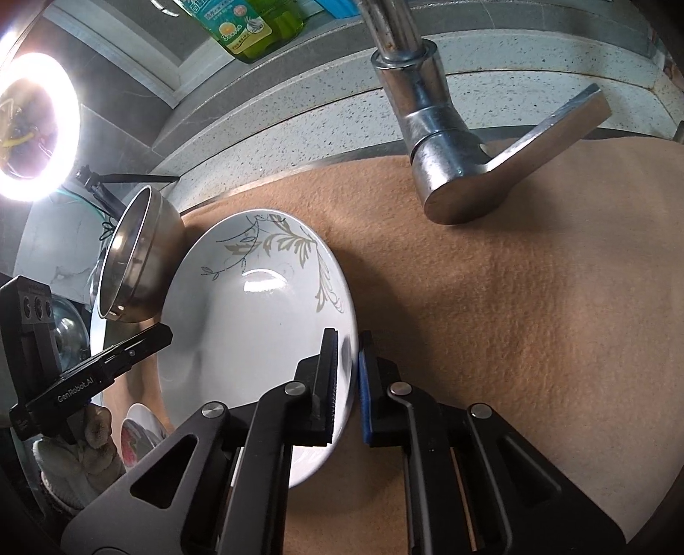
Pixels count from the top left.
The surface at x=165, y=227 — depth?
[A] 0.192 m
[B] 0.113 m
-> A
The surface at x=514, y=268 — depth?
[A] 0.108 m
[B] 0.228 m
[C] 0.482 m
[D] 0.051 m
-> A
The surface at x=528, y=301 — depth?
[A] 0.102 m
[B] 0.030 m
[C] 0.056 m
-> A
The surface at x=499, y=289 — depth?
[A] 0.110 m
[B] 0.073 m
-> A
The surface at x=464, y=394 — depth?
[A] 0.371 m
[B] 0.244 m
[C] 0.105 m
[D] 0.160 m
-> C
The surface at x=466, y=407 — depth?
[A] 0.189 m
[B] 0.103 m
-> B
